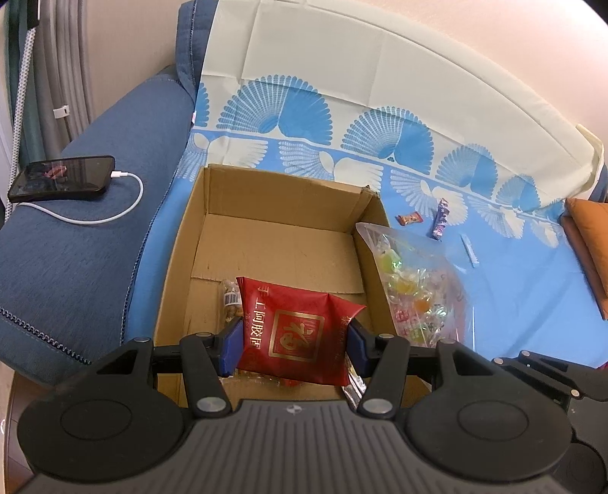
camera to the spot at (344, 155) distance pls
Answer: about 25 inches
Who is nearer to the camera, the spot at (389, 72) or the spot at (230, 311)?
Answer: the spot at (230, 311)
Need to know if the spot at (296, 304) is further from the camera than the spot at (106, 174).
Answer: no
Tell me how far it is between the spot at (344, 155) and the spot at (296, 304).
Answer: about 23 inches
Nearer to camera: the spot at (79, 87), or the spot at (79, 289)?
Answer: the spot at (79, 289)
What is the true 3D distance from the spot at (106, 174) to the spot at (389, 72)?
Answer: about 25 inches
